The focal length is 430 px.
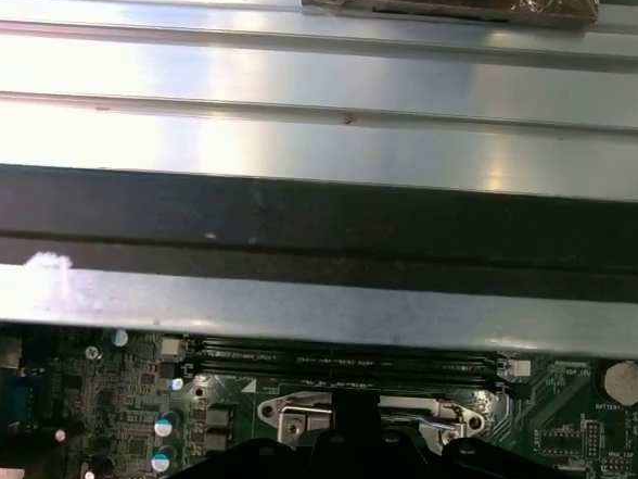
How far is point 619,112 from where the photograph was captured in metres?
0.229

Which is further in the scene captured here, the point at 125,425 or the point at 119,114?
the point at 119,114

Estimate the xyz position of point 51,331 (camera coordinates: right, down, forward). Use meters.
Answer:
(-0.121, 0.042, 0.195)

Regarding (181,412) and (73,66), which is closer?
(181,412)

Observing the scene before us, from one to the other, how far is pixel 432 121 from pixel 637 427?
17.8cm

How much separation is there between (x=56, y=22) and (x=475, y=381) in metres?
0.285

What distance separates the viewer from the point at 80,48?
235mm

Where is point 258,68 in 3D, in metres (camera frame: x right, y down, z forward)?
(-0.033, -0.092, 0.234)

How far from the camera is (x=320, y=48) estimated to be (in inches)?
9.26

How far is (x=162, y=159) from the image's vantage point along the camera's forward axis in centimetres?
23.3

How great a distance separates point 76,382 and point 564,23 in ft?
1.001

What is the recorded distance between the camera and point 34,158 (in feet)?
0.760

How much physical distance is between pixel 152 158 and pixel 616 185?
0.824 ft

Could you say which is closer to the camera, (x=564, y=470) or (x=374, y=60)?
(x=564, y=470)

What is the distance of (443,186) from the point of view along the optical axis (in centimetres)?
23.2

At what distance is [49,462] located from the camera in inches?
7.18

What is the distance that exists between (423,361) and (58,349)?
0.166m

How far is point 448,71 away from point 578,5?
0.242 ft

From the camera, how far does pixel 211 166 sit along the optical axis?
0.232 m

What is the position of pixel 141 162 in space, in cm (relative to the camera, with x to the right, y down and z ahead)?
(-9.5, -4.1, 23.2)

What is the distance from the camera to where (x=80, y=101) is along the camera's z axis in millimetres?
235
